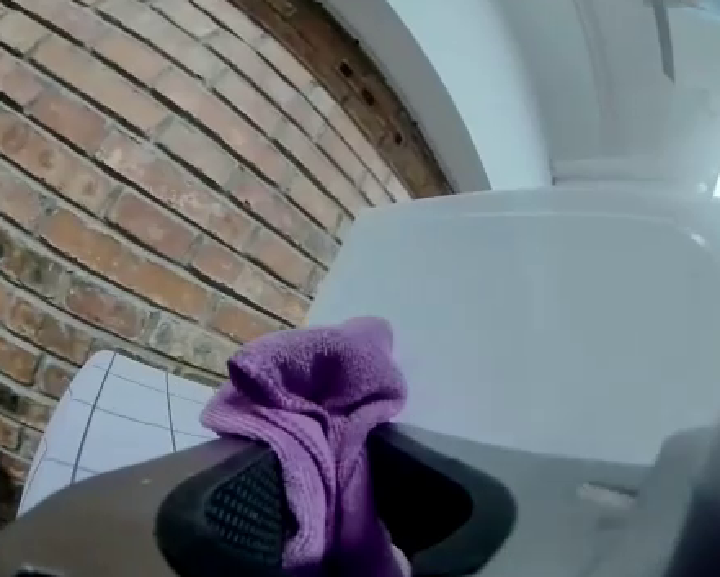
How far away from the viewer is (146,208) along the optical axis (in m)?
0.233

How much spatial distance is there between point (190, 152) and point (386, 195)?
39.4cm

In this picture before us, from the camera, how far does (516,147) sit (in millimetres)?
833

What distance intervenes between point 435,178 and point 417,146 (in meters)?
0.112

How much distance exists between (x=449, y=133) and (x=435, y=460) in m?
0.661

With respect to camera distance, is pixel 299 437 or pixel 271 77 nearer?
pixel 299 437

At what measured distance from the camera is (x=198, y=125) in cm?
26.3

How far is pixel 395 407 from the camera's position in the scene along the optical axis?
9.4cm

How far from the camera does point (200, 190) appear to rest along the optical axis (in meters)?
0.280

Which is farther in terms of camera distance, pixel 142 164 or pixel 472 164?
pixel 472 164

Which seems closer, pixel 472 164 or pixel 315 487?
pixel 315 487

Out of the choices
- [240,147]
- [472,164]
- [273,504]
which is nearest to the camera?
[273,504]

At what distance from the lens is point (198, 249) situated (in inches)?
11.28

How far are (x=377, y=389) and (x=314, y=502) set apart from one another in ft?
0.157

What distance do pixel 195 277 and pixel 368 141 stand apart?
430 millimetres

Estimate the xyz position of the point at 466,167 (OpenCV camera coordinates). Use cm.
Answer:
(28.3, -31.6, 60.5)

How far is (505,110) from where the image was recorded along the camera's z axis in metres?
0.736

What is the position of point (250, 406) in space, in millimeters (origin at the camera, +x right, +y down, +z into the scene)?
(-38, 42, 76)

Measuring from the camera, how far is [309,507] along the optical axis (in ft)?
0.220

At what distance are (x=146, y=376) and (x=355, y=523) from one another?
0.899ft

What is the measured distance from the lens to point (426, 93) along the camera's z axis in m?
0.464

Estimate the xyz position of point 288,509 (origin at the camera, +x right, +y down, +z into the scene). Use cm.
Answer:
(-2.3, 7.8, 6.6)

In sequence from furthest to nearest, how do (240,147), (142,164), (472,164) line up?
(472,164) → (240,147) → (142,164)
